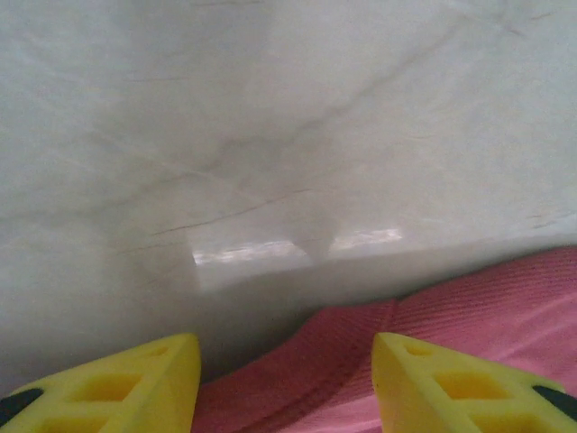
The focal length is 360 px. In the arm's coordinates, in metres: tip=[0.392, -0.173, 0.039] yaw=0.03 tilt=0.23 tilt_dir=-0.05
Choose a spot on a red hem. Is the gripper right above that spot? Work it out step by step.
Red hem: pixel (361, 352)
Where the gripper would land: (271, 303)
Error right in the image ≈ 0.023 m
Error up in the image ≈ -0.009 m
Image right, in the arm's axes = (cos(yaw), sin(yaw)) = (cos(0.03), sin(0.03)) = (1.000, 0.030)
Image up, in the arm's axes = (-sin(yaw), cos(yaw)) = (-0.030, 1.000)
Move = error right * image right + error up * image up = 0.023 * (1.000, 0.030) + (-0.009) * (-0.030, 1.000) = (0.023, -0.008) m
New position = tip + move = (0.392, -0.173) + (0.023, -0.008) = (0.415, -0.181) m
Length of the move = sqrt(0.023^2 + (-0.008)^2) = 0.024 m
Lined up (within 0.02 m)? 0.024 >= 0.02, so no
